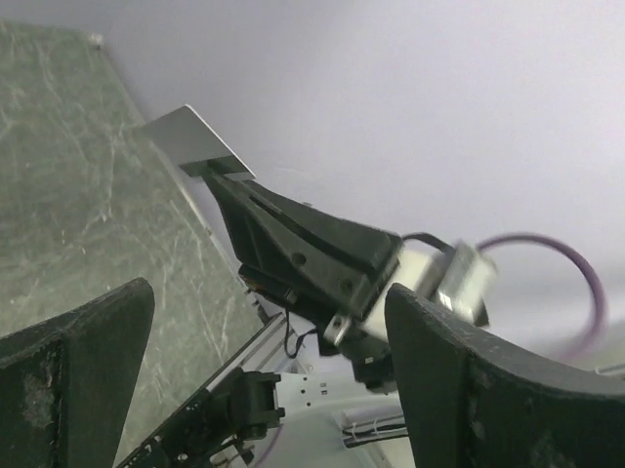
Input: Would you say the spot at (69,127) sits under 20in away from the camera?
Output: no
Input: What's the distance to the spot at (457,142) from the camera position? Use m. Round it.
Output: The depth is 0.69m.
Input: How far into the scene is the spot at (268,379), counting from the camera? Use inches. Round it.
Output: Looks like 23in.
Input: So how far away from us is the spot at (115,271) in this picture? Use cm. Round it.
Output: About 64cm from the camera.
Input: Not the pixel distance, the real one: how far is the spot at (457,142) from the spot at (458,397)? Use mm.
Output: 657mm or so.
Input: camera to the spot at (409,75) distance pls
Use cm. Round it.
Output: The spot at (409,75) sits about 67cm away.
